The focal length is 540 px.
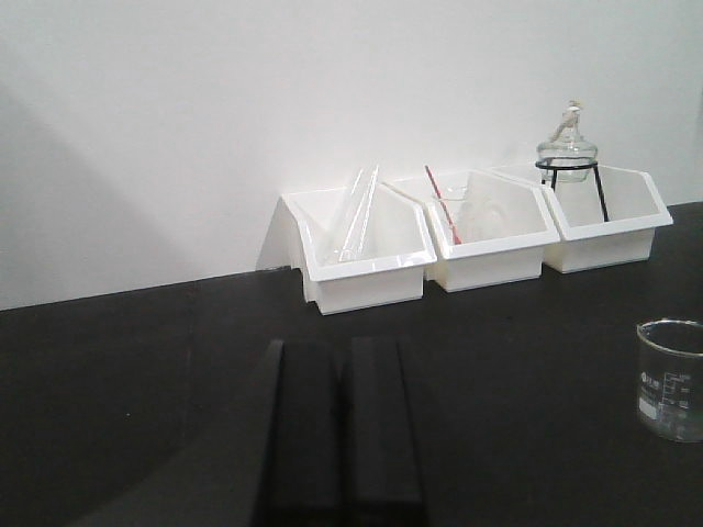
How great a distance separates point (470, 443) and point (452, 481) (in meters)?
0.36

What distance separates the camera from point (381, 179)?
0.84 meters

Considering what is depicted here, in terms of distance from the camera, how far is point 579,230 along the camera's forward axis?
0.67m

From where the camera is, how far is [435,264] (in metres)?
0.69

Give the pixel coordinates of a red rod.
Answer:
(456, 235)

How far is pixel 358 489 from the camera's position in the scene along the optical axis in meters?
0.07

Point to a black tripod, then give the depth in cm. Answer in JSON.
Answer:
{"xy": [567, 167], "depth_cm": 72.9}

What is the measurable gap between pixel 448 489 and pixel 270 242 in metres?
0.76

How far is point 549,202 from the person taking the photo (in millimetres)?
686

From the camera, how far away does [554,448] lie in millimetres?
391

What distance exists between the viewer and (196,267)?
2.649 ft

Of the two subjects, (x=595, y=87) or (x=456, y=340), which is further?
(x=595, y=87)

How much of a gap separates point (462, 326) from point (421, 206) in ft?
0.53

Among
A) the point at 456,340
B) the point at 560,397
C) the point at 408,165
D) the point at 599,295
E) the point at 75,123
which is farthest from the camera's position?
the point at 408,165

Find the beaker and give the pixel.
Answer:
[669,380]

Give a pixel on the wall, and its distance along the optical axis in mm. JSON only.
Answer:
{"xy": [166, 132], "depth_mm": 749}

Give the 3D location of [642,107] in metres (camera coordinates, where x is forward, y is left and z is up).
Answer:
(0.909, -0.502, 0.220)

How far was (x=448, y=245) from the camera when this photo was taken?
645mm

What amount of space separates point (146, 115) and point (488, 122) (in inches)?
20.00

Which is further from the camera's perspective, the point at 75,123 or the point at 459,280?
the point at 75,123

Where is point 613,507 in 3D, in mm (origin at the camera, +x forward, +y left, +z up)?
(335, -168, -165)
